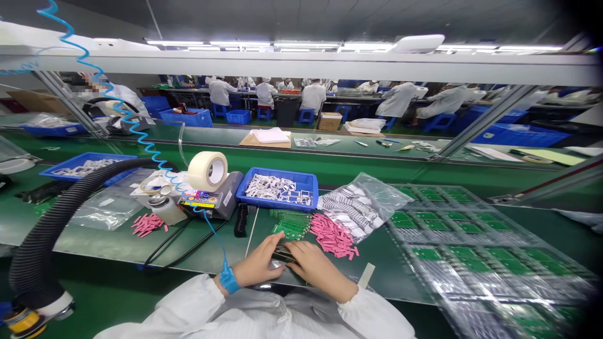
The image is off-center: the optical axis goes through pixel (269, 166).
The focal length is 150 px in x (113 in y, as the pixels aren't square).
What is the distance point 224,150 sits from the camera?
154.5cm

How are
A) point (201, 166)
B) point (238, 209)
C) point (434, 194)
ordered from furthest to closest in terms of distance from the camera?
point (434, 194)
point (238, 209)
point (201, 166)

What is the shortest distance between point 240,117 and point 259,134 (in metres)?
2.96

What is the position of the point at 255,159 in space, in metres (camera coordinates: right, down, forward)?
(-0.135, -0.096, 1.451)

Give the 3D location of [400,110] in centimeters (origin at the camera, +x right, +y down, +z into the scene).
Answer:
(291.5, -167.3, 323.7)

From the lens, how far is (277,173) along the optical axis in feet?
1.89

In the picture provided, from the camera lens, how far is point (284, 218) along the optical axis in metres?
0.45

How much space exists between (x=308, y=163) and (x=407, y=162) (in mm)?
628

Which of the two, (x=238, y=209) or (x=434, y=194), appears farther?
(x=434, y=194)

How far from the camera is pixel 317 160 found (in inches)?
44.63

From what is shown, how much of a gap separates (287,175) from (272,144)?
0.40m

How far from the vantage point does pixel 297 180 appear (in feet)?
1.88

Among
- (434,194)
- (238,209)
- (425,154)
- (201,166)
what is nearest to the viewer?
(201,166)

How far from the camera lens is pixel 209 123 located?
2.35 m

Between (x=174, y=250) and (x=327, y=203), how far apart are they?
47.8 centimetres

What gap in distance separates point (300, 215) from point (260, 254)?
186 millimetres

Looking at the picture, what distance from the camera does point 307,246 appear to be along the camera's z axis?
0.34 m

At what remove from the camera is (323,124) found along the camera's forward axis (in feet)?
10.48

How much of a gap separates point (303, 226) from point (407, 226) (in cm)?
31.6

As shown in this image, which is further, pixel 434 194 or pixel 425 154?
pixel 425 154

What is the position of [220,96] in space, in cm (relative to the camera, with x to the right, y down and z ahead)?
(-111.4, -216.5, 337.9)

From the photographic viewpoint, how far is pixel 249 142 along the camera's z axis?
94.8 cm
